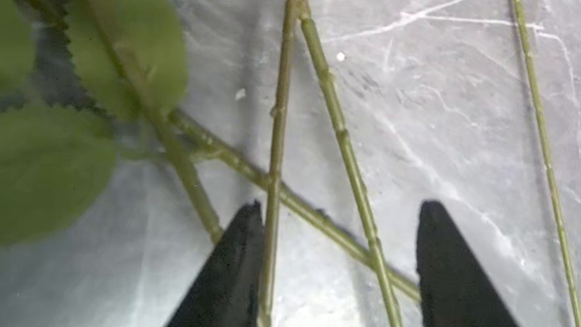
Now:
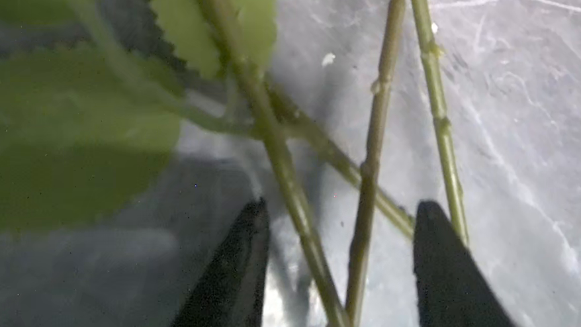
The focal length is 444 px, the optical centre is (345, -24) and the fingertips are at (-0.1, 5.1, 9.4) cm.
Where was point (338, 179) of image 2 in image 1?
[258, 190]
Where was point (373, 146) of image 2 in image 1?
[275, 160]
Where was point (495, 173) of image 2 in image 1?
[415, 174]
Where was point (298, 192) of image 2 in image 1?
[215, 201]
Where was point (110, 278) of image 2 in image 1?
[63, 276]
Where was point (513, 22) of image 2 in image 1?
[423, 42]
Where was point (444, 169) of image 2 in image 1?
[349, 173]
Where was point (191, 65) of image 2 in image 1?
[110, 112]
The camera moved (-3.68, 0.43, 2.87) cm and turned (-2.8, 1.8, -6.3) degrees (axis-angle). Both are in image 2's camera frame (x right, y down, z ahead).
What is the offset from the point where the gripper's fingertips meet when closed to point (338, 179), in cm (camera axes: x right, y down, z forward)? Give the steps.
In image 1: (258, 190)
Lens distortion: small
Without the rotation = (258, 190) rotated by (2.8, -1.8, 6.3) degrees = (224, 154)
Parallax in x = 224 − 338 = -114 px
Pixels from centre = 224 − 345 = -121 px
Depth = (focal length × move right − pixels from centre × move ahead) / parallax = (444 × (-3.68) − (-121) × 2.87) / (-114) = (-1633.92 − (-347.27)) / (-114) = -1286.65 / (-114) = 11.3 cm
Right of the camera ≈ -0.2 cm
Down from the camera ≈ 4.8 cm
From the fingertips = (right, down, depth) − fingertips = (-0.2, 4.8, 11.3) − (-0.1, 5.1, 9.4) = (-0.1, -0.3, 1.9) cm
Between the fingers? no
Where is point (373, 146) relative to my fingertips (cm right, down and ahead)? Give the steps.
In image 1: (275, 160)
Lens distortion: small
Without the rotation = (275, 160) rotated by (2.8, -1.8, 6.3) degrees = (244, 127)
Parallax in x = 244 − 373 = -129 px
Pixels from centre = 244 − 345 = -101 px
Depth = (focal length × move right − pixels from centre × move ahead) / parallax = (444 × (-3.68) − (-101) × 2.87) / (-129) = (-1633.92 − (-289.87)) / (-129) = -1344.05 / (-129) = 10.4 cm
Right of the camera ≈ 0.7 cm
Down from the camera ≈ 3.7 cm
From the fingertips = (right, down, depth) − fingertips = (0.7, 3.7, 10.4) − (-0.1, 5.1, 9.4) = (0.8, -1.4, 1.0) cm
Between the fingers? maybe
